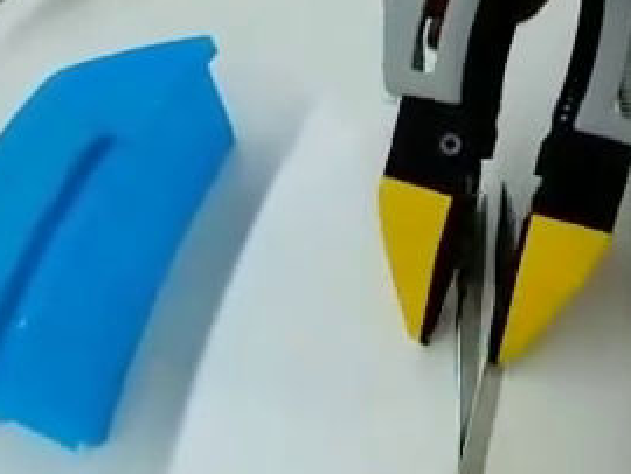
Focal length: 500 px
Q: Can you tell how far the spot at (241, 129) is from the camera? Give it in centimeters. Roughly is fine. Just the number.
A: 24
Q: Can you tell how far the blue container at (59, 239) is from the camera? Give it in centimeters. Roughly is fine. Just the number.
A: 23
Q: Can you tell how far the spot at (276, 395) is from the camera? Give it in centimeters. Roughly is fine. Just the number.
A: 15
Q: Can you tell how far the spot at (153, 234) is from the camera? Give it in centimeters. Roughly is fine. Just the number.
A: 19
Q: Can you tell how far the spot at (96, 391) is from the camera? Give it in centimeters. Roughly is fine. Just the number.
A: 16
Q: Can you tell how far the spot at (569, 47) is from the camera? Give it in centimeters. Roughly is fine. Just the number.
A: 22
